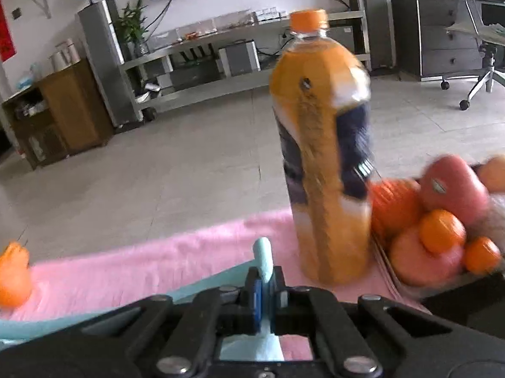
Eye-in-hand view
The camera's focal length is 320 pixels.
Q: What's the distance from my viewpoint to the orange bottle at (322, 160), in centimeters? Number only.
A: 25
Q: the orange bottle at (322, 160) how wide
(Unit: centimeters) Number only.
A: 7
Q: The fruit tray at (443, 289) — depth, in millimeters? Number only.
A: 277
